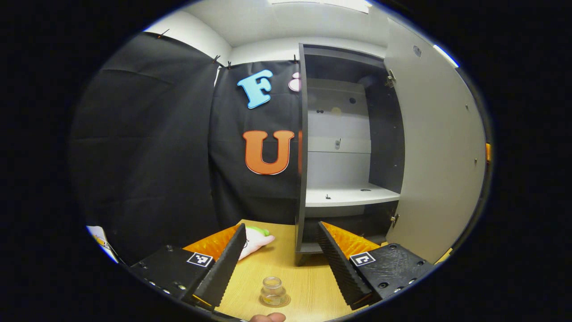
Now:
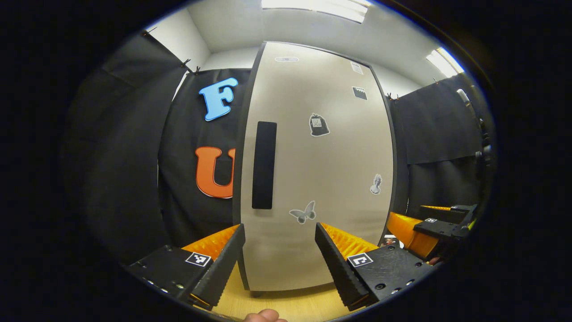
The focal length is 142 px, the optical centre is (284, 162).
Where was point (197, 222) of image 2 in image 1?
[246, 199]
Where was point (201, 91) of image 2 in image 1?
[239, 83]
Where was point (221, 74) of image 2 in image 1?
[254, 67]
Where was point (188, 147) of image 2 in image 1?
[236, 132]
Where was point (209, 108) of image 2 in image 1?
[250, 98]
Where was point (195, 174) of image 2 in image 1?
[244, 155]
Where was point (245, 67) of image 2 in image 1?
[275, 59]
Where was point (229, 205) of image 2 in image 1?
[278, 180]
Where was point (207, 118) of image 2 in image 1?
[250, 106]
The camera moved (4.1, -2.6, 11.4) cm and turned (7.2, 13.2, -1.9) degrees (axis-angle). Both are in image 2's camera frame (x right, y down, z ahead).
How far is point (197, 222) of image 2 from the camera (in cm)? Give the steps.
Same point in image 1: (246, 199)
Lens distortion: too large to triangulate
Depth by eye ≈ 57.9 cm
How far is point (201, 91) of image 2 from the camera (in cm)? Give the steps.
Same point in image 1: (239, 83)
Lens distortion: too large to triangulate
Depth by eye ≈ 67.9 cm
